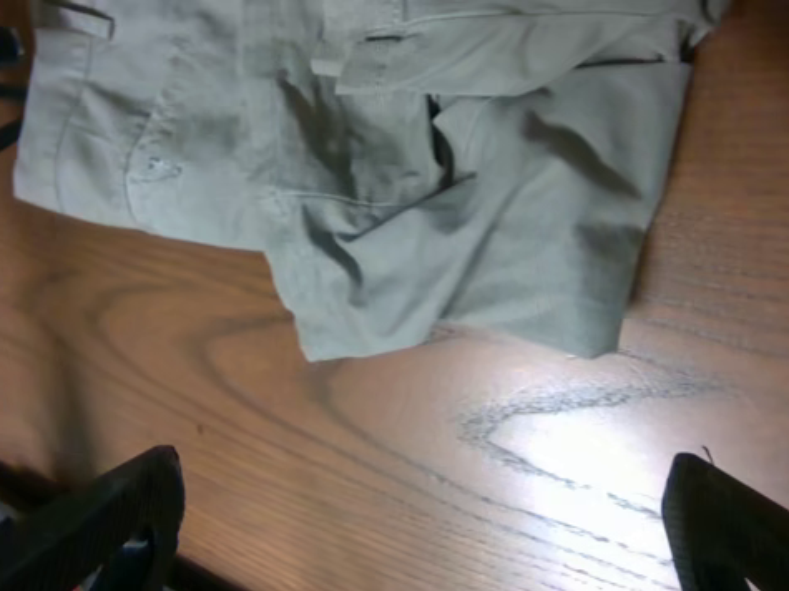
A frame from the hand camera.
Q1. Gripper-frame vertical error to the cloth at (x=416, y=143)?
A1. 3.8 centimeters up.

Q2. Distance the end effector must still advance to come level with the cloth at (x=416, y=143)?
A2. Approximately 14.3 centimeters.

